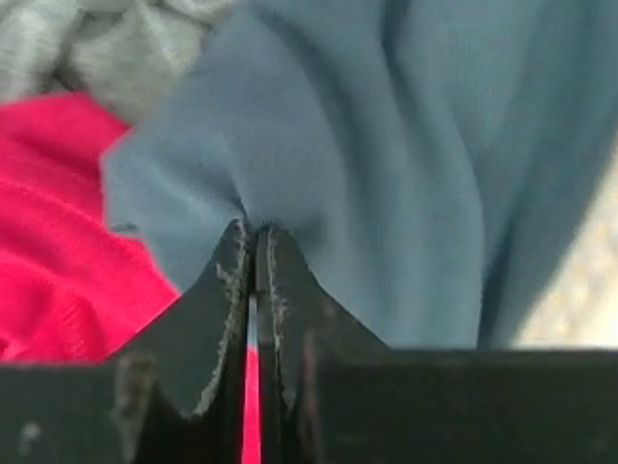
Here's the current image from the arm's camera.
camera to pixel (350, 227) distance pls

0.162m

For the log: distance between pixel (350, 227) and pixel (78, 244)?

0.082m

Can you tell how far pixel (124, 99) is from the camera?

0.212m

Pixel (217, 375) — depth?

0.078m

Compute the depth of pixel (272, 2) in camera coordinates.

0.168m

